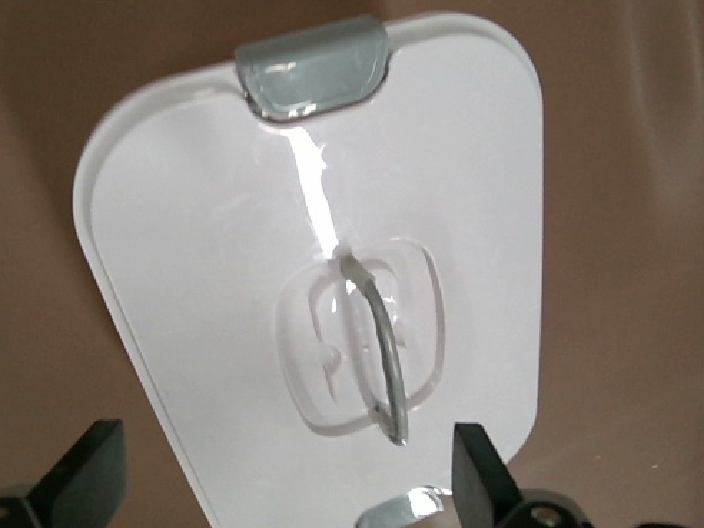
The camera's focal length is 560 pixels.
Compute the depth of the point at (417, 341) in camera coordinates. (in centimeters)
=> about 33.3 cm
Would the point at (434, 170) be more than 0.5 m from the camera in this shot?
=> no
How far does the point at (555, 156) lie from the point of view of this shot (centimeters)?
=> about 49.5 cm
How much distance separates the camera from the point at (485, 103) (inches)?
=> about 10.6 in
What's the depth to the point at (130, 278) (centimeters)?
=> about 24.5 cm
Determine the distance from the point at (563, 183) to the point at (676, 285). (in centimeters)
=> about 23.3 cm
